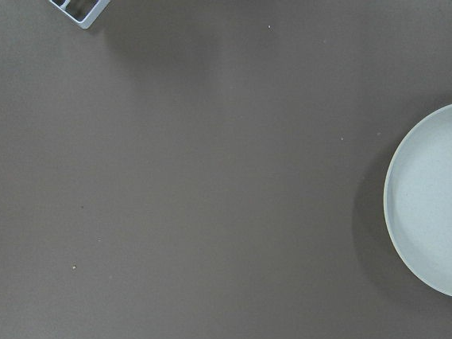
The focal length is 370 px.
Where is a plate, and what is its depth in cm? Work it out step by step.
Location: (438, 177)
Endpoints: (436, 111), (436, 289)
Size in the image = 289 - 111 = 178 px
Actual size ≈ 18.2 cm
Distance = focal length · actual size / size in the image = 370 · 18.2 / 178 = 37.8 cm
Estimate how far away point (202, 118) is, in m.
0.378
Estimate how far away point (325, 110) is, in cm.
38.3
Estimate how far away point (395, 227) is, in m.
0.383
